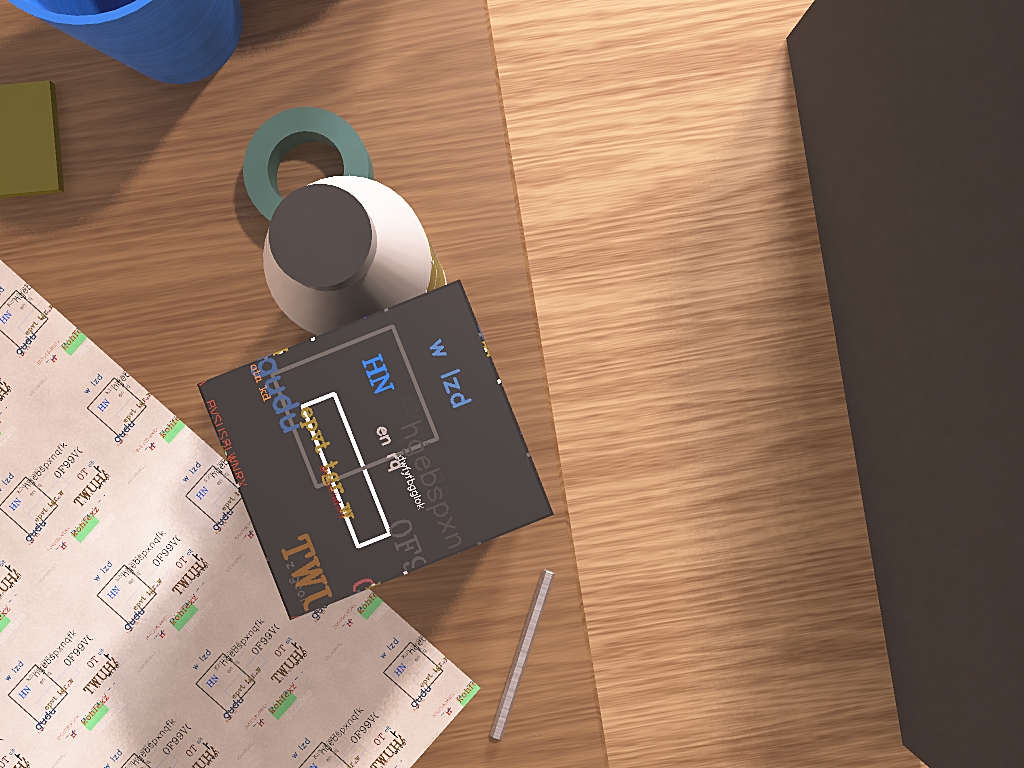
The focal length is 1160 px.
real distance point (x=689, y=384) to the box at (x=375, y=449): 1012 mm
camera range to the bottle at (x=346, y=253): 334 mm
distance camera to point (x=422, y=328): 304 mm
